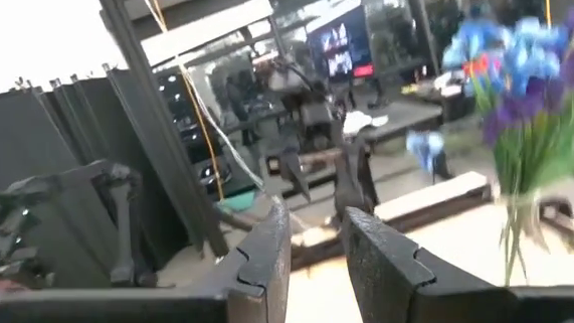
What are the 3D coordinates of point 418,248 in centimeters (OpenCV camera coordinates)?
(3.0, 2.0, 7.4)

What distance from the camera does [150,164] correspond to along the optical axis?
2964 millimetres

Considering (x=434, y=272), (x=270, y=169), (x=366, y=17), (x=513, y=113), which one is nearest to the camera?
(x=434, y=272)

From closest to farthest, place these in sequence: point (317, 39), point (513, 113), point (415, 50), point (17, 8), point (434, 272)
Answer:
point (434, 272) → point (513, 113) → point (317, 39) → point (17, 8) → point (415, 50)

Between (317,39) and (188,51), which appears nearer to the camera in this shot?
(317,39)

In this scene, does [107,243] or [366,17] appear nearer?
[366,17]

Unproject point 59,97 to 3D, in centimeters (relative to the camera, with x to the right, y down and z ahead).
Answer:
(-173.1, -49.1, 247.2)

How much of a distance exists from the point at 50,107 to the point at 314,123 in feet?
8.50

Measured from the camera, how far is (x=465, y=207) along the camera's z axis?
0.85 meters

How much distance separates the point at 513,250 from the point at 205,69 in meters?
3.65

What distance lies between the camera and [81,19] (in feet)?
8.51

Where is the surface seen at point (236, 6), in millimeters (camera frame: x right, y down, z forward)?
(-543, -1676, 3514)

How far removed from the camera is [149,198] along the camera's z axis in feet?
9.63

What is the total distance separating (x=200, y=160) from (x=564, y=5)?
12.436 ft

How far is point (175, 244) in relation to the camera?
10.263 ft

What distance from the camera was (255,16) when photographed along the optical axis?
139.40 inches

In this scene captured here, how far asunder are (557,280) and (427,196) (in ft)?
1.88

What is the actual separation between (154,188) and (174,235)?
505 mm

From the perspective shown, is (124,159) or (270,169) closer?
(270,169)

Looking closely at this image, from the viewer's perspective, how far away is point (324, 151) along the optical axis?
53.8 centimetres

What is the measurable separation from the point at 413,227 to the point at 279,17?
3215 millimetres

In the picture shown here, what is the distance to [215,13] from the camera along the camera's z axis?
351.8 centimetres

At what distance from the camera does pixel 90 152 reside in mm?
2589
